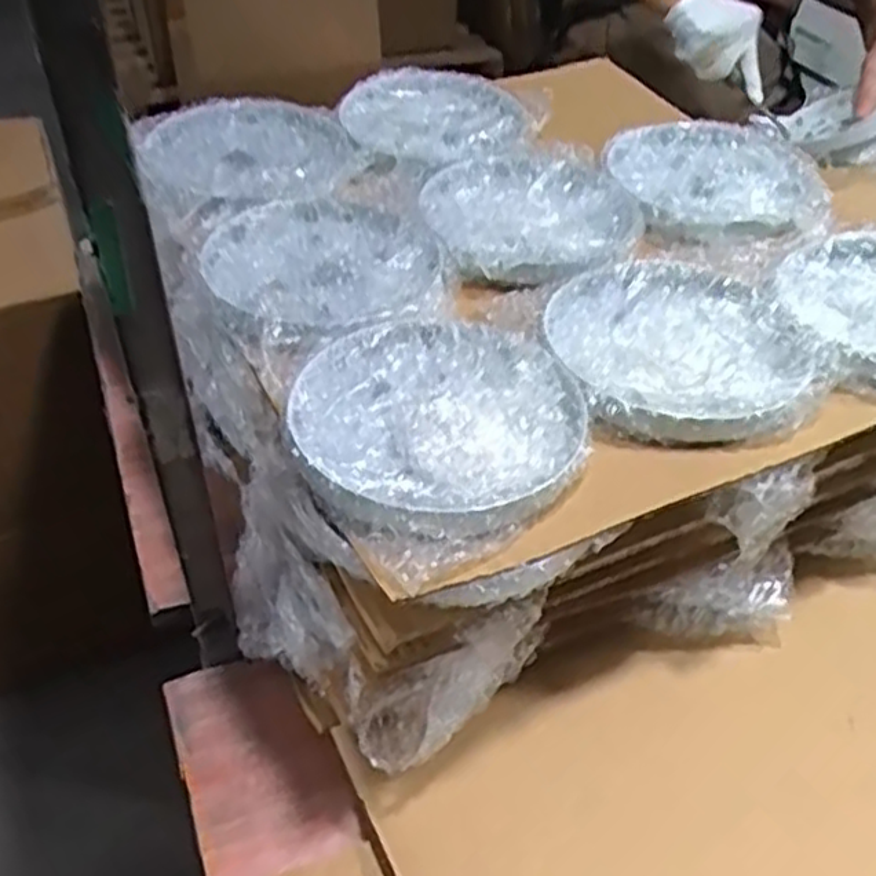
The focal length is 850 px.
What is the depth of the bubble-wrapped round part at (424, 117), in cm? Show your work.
Opposite edges: (337, 108), (534, 128)
Actual size ≈ 14.0 cm
Size in pixels = √((534 − 337)² + (128 − 108)²) = 198 px
Depth = focal length × actual size / size in pixels = 850 × 14.0 / 198 = 60.1 cm
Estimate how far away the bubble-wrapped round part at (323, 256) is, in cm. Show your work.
Opposite edges: (199, 253), (444, 292)
Actual size ≈ 14.3 cm
Size in pixels = √((444 − 199)² + (292 − 253)²) = 248 px
Depth = focal length × actual size / size in pixels = 850 × 14.3 / 248 = 49.0 cm
